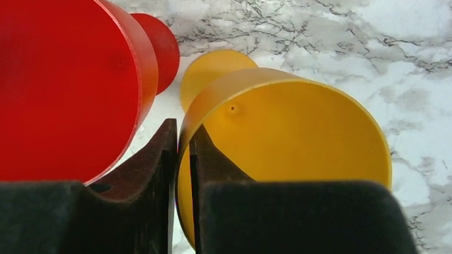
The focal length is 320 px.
### Suppose the red cup were carried across to the other side of the gripper. Would the gripper then be to the left of it, as the camera sees it?
Options: yes | no
yes

### Which of the gripper's sides, right or left, faces away from the red cup from the wrist camera's view?
Options: left | right
right

